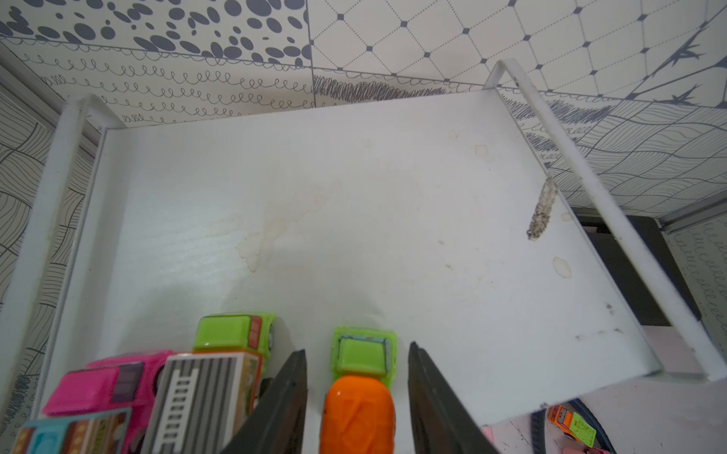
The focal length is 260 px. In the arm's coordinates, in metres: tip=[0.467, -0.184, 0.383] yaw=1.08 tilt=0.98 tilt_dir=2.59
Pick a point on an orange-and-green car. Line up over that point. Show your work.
Orange-and-green car: at (359, 408)
Spot straight below the gripper: (357, 365)
Gap right in the picture ≈ -0.001 m
Gap up in the picture ≈ -0.012 m
Picture right, in the arm's axes = (cos(yaw), sin(yaw)) = (cos(1.08), sin(1.08)) = (0.471, 0.882)
Picture up, in the arm's axes = (-sin(yaw), cos(yaw)) = (-0.882, 0.471)
Move = gap right * picture right + gap up * picture up = -0.001 * (0.471, 0.882) + (-0.012) * (-0.882, 0.471) = (0.010, -0.007) m
Goal = tip + move = (0.467, -0.184) + (0.010, -0.007) = (0.477, -0.191) m
Length of the move = sqrt(0.010^2 + (-0.007)^2) = 0.012 m
Lined up to begin with (within 0.02 m)? 0.012 < 0.02, so yes
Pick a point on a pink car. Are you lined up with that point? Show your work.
Pink car: at (105, 381)
Spot straight below the gripper: (357, 365)
Gap right in the picture ≈ -0.089 m
Gap up in the picture ≈ -0.005 m
Picture right, in the arm's axes = (cos(yaw), sin(yaw)) = (cos(1.08), sin(1.08)) = (0.471, 0.882)
Picture up, in the arm's axes = (-sin(yaw), cos(yaw)) = (-0.882, 0.471)
Move = gap right * picture right + gap up * picture up = -0.089 * (0.471, 0.882) + (-0.005) * (-0.882, 0.471) = (-0.038, -0.081) m
Goal = tip + move = (0.467, -0.184) + (-0.038, -0.081) = (0.429, -0.265) m
Length of the move = sqrt((-0.038)^2 + (-0.081)^2) = 0.089 m
Lined up (within 0.02 m)? 0.089 >= 0.02, so no
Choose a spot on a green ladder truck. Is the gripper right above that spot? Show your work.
Green ladder truck: at (232, 333)
Spot straight below the gripper: (357, 365)
Gap right in the picture ≈ -0.049 m
Gap up in the picture ≈ 0.010 m
Picture right, in the arm's axes = (cos(yaw), sin(yaw)) = (cos(1.08), sin(1.08)) = (0.471, 0.882)
Picture up, in the arm's axes = (-sin(yaw), cos(yaw)) = (-0.882, 0.471)
Move = gap right * picture right + gap up * picture up = -0.049 * (0.471, 0.882) + 0.010 * (-0.882, 0.471) = (-0.032, -0.039) m
Goal = tip + move = (0.467, -0.184) + (-0.032, -0.039) = (0.435, -0.223) m
Length of the move = sqrt((-0.032)^2 + (-0.039)^2) = 0.050 m
Lined up (within 0.02 m)? 0.050 >= 0.02, so no
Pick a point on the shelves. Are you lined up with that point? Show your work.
Shelves: at (353, 196)
Spot straight below the gripper: (357, 365)
Gap right in the picture ≈ -0.001 m
Gap up in the picture ≈ 0.088 m
Picture right, in the arm's axes = (cos(yaw), sin(yaw)) = (cos(1.08), sin(1.08)) = (0.471, 0.882)
Picture up, in the arm's axes = (-sin(yaw), cos(yaw)) = (-0.882, 0.471)
Move = gap right * picture right + gap up * picture up = -0.001 * (0.471, 0.882) + 0.088 * (-0.882, 0.471) = (-0.078, 0.041) m
Goal = tip + move = (0.467, -0.184) + (-0.078, 0.041) = (0.389, -0.143) m
Length of the move = sqrt((-0.078)^2 + 0.041^2) = 0.088 m
Lined up (within 0.02 m)? 0.088 >= 0.02, so no
